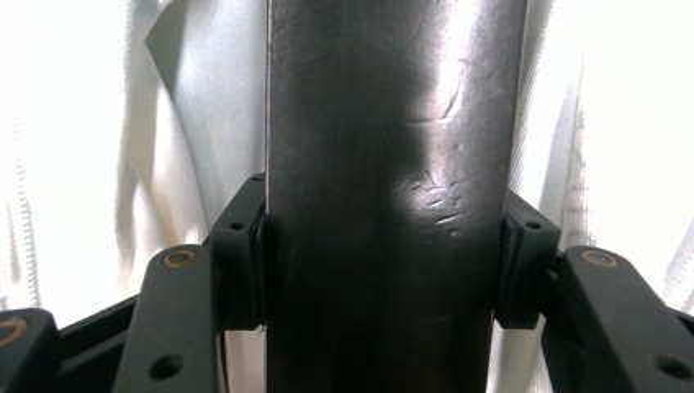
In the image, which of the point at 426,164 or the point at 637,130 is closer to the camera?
the point at 426,164

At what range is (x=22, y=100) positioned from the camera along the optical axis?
86mm

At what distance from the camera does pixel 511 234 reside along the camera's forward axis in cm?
7.4

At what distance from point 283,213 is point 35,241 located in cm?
7.3

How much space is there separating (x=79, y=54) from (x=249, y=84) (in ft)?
0.180

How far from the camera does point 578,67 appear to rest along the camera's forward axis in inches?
3.84

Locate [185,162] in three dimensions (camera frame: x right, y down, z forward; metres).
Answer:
(-0.056, -0.012, 0.122)

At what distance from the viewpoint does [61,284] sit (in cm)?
9.8

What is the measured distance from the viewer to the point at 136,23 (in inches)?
3.69

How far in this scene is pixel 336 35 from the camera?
0.066 metres

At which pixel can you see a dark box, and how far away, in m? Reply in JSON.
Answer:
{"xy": [388, 197], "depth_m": 0.070}

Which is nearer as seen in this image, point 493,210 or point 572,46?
point 493,210

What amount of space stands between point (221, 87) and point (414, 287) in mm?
105

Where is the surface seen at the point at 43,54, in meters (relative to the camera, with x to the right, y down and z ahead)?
(-0.073, -0.034, 0.085)

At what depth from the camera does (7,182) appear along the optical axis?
0.087 metres

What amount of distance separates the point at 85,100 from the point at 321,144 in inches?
2.55

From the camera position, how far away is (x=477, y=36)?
0.066m
